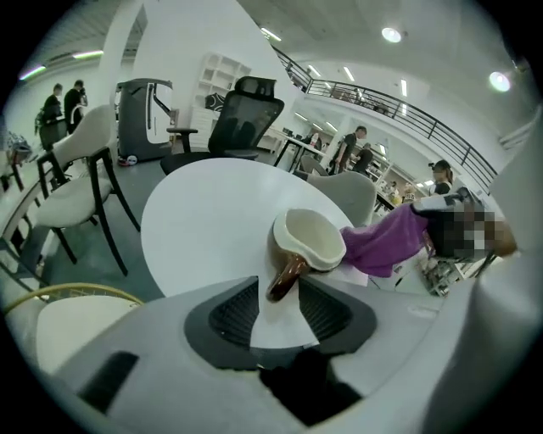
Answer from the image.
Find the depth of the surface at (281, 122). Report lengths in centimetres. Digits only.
345.2
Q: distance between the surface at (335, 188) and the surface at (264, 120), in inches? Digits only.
26.7
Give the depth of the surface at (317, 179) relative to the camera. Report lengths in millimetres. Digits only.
802
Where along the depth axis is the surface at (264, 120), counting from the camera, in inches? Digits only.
30.8
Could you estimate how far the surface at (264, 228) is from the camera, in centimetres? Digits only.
25.5
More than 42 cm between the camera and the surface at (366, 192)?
Yep
